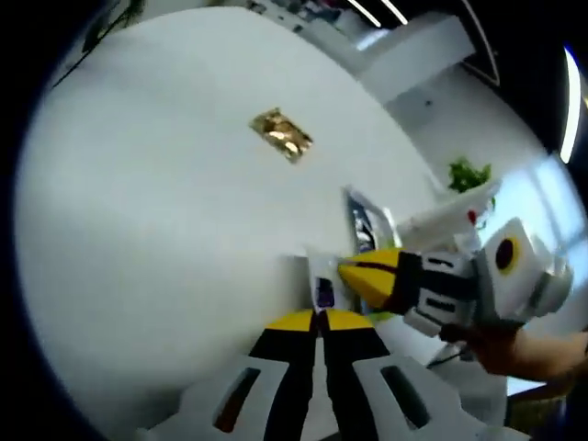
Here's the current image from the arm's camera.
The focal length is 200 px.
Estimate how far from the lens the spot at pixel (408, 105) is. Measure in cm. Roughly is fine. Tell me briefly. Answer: The z-distance from the camera to the spot at pixel (408, 105) is 246 cm.
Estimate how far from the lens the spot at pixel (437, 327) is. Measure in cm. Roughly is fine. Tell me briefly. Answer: The z-distance from the camera to the spot at pixel (437, 327) is 10 cm.
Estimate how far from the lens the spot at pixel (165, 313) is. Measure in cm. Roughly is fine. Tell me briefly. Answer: The z-distance from the camera to the spot at pixel (165, 313) is 7 cm.
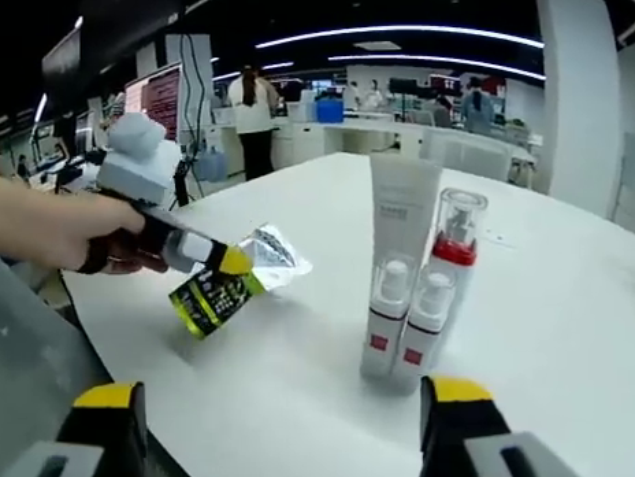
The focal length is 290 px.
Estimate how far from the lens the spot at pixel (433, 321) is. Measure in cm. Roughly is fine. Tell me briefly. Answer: The z-distance from the camera to the spot at pixel (433, 321) is 19 cm.
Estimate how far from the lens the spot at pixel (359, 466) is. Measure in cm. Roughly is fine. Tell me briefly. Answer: The z-distance from the camera to the spot at pixel (359, 466) is 17 cm.
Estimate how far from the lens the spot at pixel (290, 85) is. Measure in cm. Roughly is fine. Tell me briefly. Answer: The z-distance from the camera to the spot at pixel (290, 85) is 335 cm.
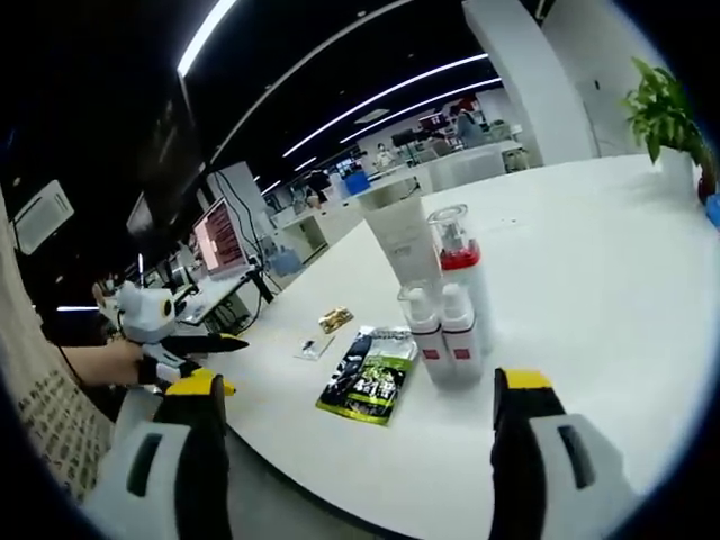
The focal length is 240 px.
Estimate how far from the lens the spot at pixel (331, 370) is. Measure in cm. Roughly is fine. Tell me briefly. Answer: The z-distance from the camera to the spot at pixel (331, 370) is 33 cm.
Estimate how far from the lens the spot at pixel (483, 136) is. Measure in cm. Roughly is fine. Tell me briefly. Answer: The z-distance from the camera to the spot at pixel (483, 136) is 295 cm.
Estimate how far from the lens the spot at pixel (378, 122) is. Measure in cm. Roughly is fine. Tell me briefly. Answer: The z-distance from the camera to the spot at pixel (378, 122) is 482 cm.
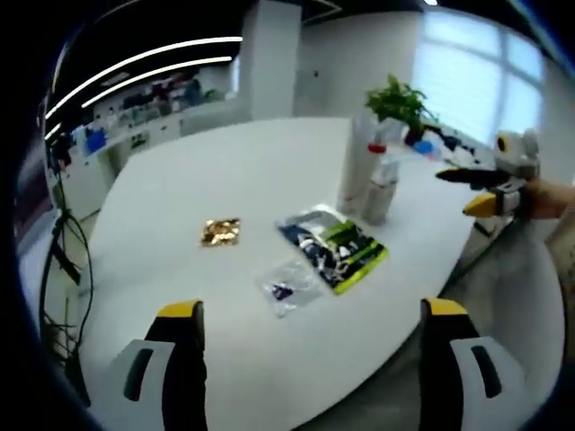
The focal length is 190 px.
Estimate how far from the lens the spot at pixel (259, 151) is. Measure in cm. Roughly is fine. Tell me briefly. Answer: The z-distance from the camera to the spot at pixel (259, 151) is 59 cm.
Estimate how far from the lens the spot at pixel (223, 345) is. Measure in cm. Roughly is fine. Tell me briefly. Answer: The z-distance from the camera to the spot at pixel (223, 345) is 16 cm.
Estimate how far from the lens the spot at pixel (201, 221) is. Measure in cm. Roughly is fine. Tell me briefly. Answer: The z-distance from the camera to the spot at pixel (201, 221) is 31 cm.
